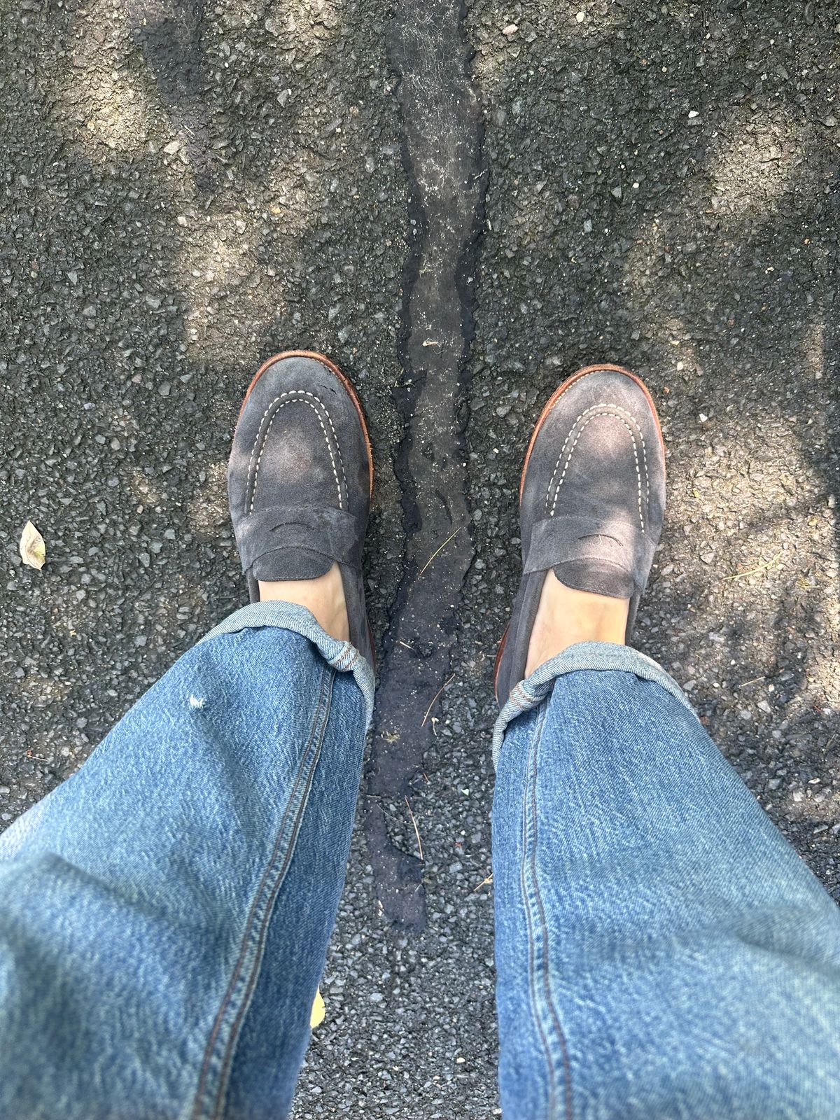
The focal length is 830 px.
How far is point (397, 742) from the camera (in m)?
0.635
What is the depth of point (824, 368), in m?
0.588
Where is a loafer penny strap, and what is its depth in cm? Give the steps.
Pixel: (591, 544)
Opposite edges: (531, 539), (655, 550)
Size in the image = sqrt((655 - 531)^2 + (550 - 539)^2) = 124 px
Real size: about 9.0 cm
Distance = focal length * real size / size in the image = 830 * 9.0 / 124 = 60.2 cm
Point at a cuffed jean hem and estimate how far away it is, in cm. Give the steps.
Pixel: (576, 664)
Opposite edges: (502, 709), (652, 660)
Size in the image = sqrt((652 - 502)^2 + (709 - 660)^2) = 158 px
Real size: about 9.9 cm
Distance = focal length * real size / size in the image = 830 * 9.9 / 158 = 52.0 cm
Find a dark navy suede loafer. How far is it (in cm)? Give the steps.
Pixel: (586, 500)
Opposite edges: (505, 701), (626, 372)
Size in the image = sqrt((626 - 505)^2 + (701 - 372)^2) = 351 px
Real size: about 25.3 cm
Distance = focal length * real size / size in the image = 830 * 25.3 / 351 = 59.8 cm
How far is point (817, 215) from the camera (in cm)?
57.0
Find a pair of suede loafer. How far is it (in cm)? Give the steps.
Pixel: (557, 492)
Opposite edges: (227, 479), (664, 505)
Size in the image = sqrt((664 - 227)^2 + (505 - 479)^2) = 438 px
Real size: about 31.8 cm
Distance = focal length * real size / size in the image = 830 * 31.8 / 438 = 60.3 cm
